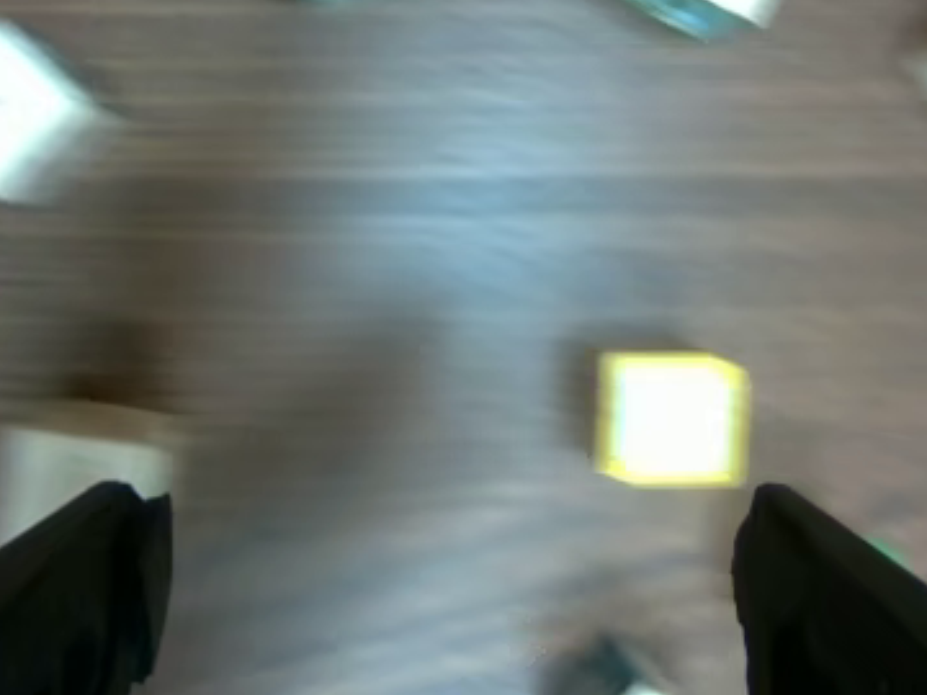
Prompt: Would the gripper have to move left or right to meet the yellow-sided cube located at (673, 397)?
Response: right

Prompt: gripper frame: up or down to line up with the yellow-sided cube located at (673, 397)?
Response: down

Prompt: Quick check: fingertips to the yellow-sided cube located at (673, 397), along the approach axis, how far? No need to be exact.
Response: 9 cm

